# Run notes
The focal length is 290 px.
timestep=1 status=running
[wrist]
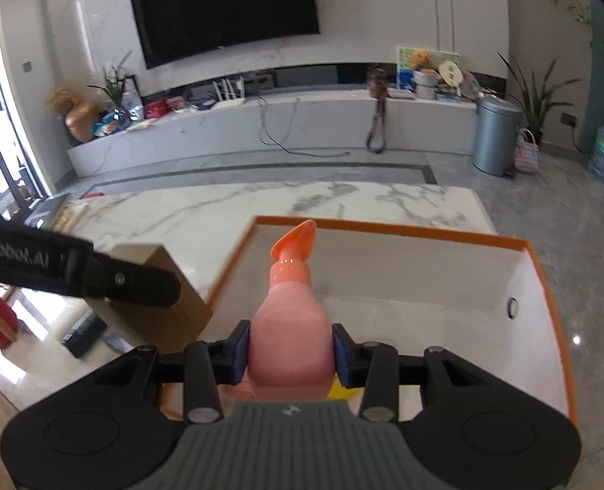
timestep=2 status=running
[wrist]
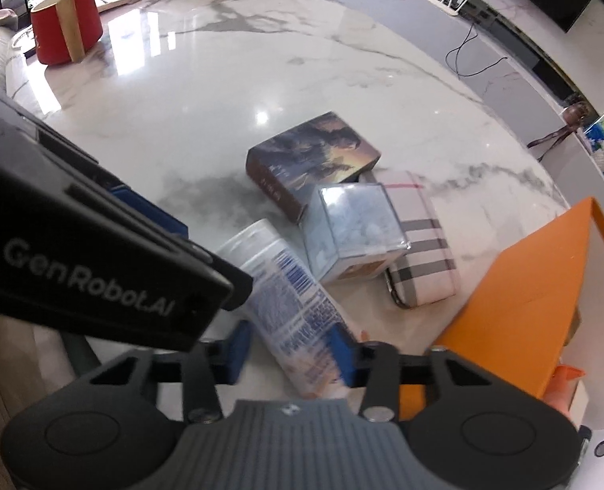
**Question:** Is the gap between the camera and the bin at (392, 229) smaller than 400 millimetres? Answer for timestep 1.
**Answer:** yes

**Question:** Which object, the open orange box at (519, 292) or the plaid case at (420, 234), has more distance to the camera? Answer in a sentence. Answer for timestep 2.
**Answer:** In terms of distance to the camera, between the open orange box at (519, 292) and the plaid case at (420, 234) the larger belongs to the plaid case.

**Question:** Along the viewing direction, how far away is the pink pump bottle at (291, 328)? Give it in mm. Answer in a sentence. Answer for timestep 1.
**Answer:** Along the camera's viewing axis, the pink pump bottle at (291, 328) is 119 millimetres out.

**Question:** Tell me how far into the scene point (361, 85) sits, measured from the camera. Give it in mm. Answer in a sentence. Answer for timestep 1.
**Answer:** From where the picture was taken, point (361, 85) is about 1669 millimetres away.

